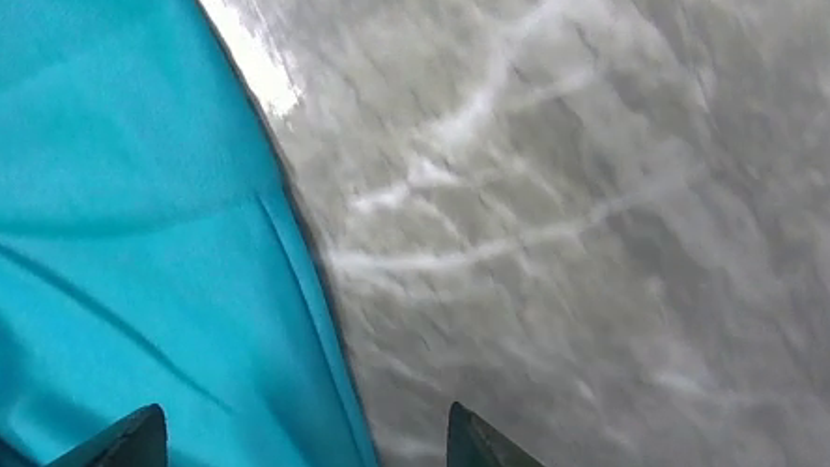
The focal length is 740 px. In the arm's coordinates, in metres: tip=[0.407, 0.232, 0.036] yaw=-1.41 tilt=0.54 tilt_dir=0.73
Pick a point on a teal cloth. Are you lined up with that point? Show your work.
Teal cloth: pixel (8, 228)
Going straight down, the gripper lands at: (329, 384)
Offset right in the image ≈ -0.078 m
Offset up in the image ≈ 0.030 m
Image right, in the arm's axes = (cos(yaw), sin(yaw)) = (cos(-1.41), sin(-1.41)) = (0.160, -0.987)
Image up, in the arm's axes = (-sin(yaw), cos(yaw)) = (0.987, 0.160)
Move = offset right · image right + offset up · image up = -0.078 · (0.160, -0.987) + 0.030 · (0.987, 0.160) = (0.017, 0.082) m
Target = tip + move = (0.407, 0.232) + (0.017, 0.082) = (0.424, 0.314) m
Length of the move = √(0.017² + 0.082²) = 0.084 m
Lined up (within 0.02 m)? 0.084 ≥ 0.02, so no
